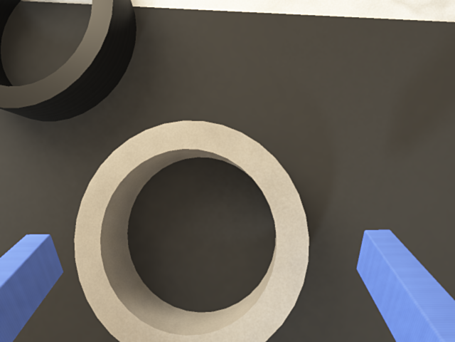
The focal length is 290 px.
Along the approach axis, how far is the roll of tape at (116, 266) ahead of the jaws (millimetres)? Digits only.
24
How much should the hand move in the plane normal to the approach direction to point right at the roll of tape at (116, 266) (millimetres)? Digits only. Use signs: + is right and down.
(-45, 29)
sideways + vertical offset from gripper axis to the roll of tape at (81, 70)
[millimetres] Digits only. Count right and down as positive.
(-63, -53)
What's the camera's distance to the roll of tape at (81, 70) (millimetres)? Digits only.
135
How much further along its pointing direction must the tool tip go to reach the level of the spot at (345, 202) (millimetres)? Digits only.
39
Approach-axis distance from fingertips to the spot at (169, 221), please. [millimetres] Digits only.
44
